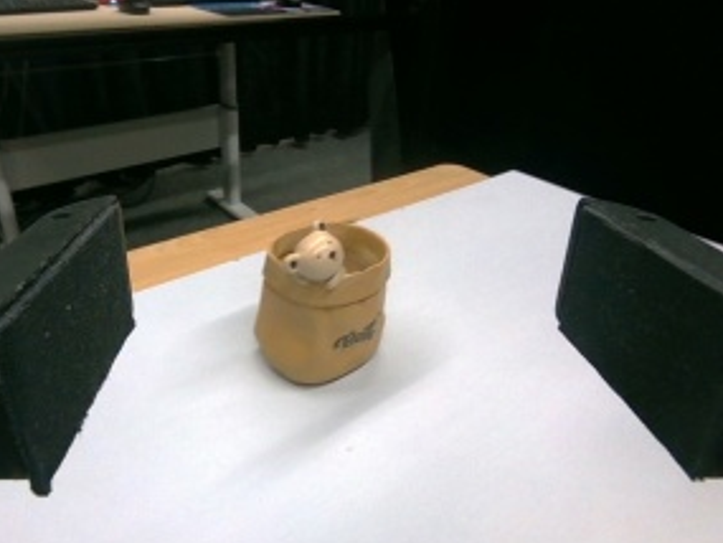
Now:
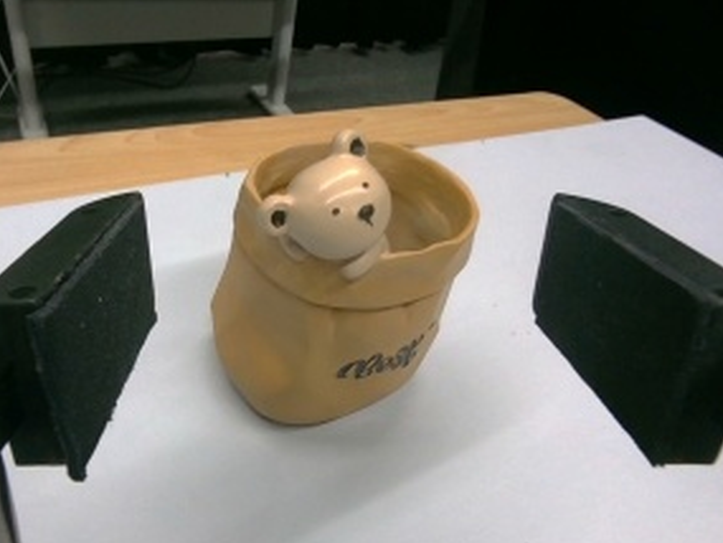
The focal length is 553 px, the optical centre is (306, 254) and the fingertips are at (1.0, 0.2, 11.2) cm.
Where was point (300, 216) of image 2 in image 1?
[303, 262]
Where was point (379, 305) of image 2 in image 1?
[347, 302]
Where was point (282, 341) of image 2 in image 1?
[302, 332]
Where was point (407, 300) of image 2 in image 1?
[361, 298]
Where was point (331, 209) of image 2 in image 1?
[316, 256]
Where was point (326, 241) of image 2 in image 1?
[316, 271]
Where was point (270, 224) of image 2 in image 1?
[289, 268]
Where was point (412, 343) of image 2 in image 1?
[370, 324]
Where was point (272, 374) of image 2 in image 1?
[299, 353]
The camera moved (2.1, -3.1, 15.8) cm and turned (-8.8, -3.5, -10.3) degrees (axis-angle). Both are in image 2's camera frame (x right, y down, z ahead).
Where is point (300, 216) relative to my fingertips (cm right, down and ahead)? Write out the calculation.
Same point in image 1: (303, 262)
Lens distortion: small
Without the rotation = (303, 262) rotated by (8.8, 3.5, 10.3) degrees = (343, 179)
Shift in x = 343 - 300 = 43 px
Pixels from centre = 343 - 306 = 37 px
Depth = (focal length * move right - pixels from centre * move ahead) / shift = (553 * 2.1 - 37 * 15.8) / 43 = (1161.3 - 584.6) / 43 = 576.7 / 43 = 13.4 cm
Right of the camera = (x - centre x) * depth / focal length = (300 - 306) * 13.4 / 553 = -0.1 cm
Down from the camera = (y - centre y) * depth / focal length = (216 - 254) * 13.4 / 553 = -0.9 cm
Offset = (right, down, depth) - fingertips = (-0.1, -0.9, 13.4) - (1.0, 0.2, 11.2) = (-1.1, -1.1, 2.2) cm
Between the fingers? no
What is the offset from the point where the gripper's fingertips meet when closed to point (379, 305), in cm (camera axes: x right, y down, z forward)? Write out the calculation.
Same point in image 1: (347, 302)
Lens distortion: small
Without the rotation = (347, 302) rotated by (8.8, 3.5, 10.3) degrees = (379, 227)
Shift in y = 227 - 305 = -78 px
Pixels from centre = 227 - 254 = -27 px
Depth = (focal length * move down - pixels from centre * move ahead) / shift = (553 * (-3.1) - (-27) * 15.8) / (-78) = (-1714.3 - (-426.6)) / (-78) = -1287.7 / (-78) = 16.5 cm
Right of the camera = (x - centre x) * depth / focal length = (379 - 306) * 16.5 / 553 = 2.2 cm
Down from the camera = (y - centre y) * depth / focal length = (305 - 254) * 16.5 / 553 = 1.5 cm
Offset = (right, down, depth) - fingertips = (2.2, 1.5, 16.5) - (1.0, 0.2, 11.2) = (1.2, 1.3, 5.3) cm
Between the fingers? no
